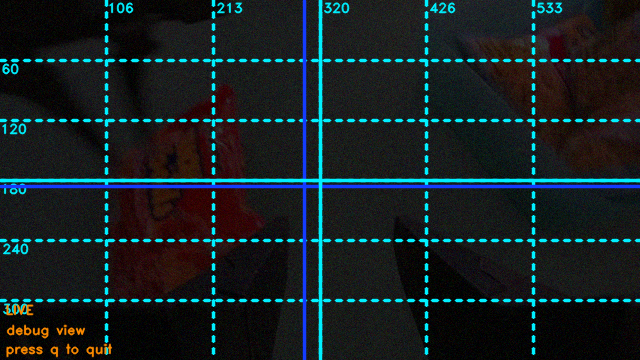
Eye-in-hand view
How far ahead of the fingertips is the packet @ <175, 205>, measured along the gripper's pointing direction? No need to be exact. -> Approximately 9 cm.
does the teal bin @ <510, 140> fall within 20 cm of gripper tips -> yes
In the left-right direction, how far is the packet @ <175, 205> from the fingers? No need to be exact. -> 10 cm left, approximately.
